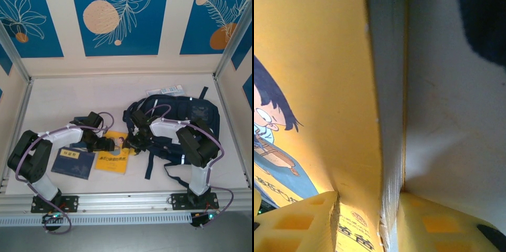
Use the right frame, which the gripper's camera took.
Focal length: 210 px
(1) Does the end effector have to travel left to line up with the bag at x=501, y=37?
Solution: No
